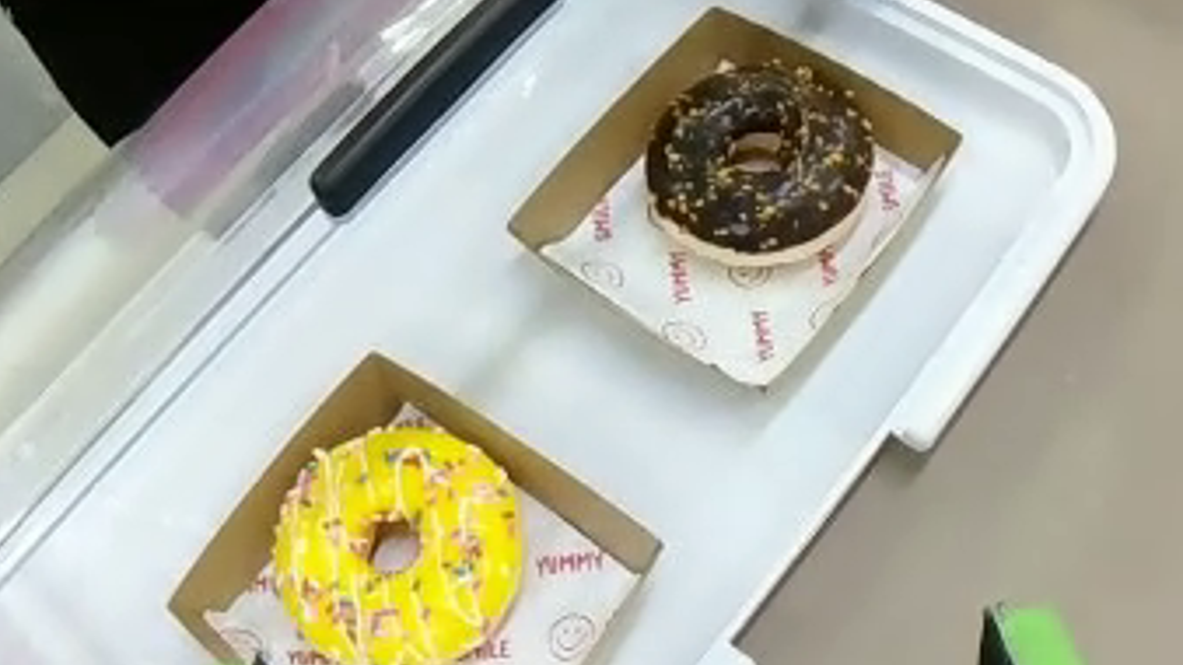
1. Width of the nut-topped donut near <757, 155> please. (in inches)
around 4 in
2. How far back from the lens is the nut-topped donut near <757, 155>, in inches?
around 21 in
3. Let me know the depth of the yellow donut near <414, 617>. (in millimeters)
around 435 mm
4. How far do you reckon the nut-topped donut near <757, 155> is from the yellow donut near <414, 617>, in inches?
around 9 in
